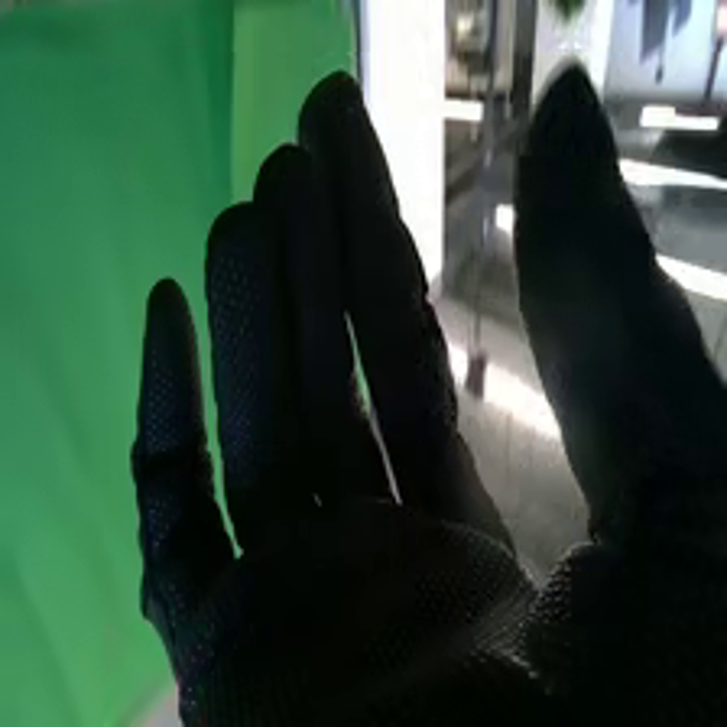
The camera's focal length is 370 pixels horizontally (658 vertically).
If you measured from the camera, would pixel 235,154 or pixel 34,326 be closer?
Pixel 34,326.

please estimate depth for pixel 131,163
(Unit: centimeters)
78.1 cm.

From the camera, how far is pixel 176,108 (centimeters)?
82.5 cm.

